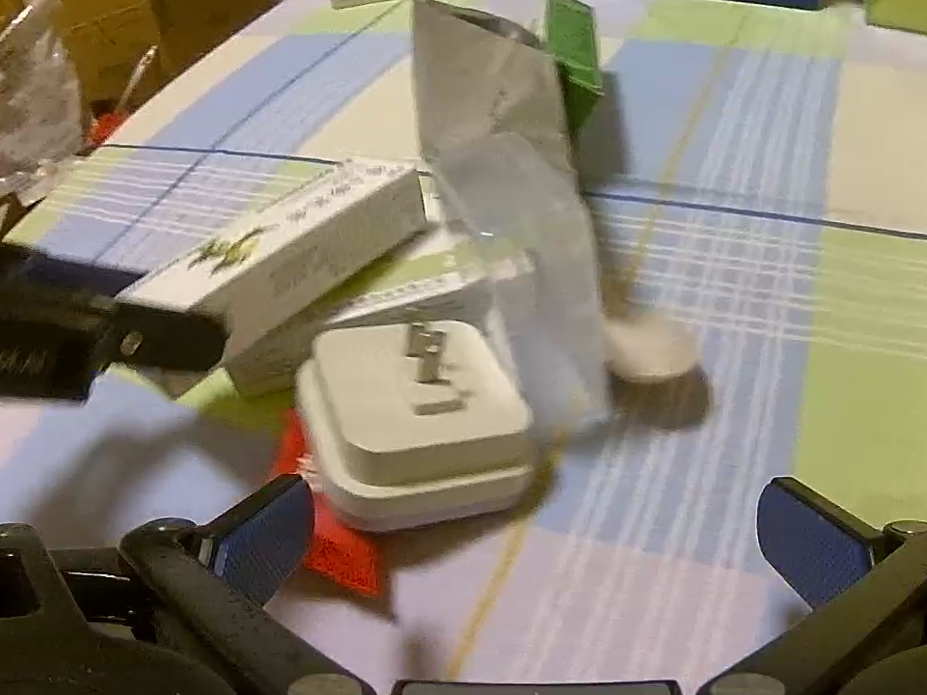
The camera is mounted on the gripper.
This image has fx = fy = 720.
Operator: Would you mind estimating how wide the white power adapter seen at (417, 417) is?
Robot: 2.5 inches.
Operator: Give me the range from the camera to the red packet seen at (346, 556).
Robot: 7.5 inches.
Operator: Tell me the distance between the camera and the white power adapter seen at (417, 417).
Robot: 7.8 inches.
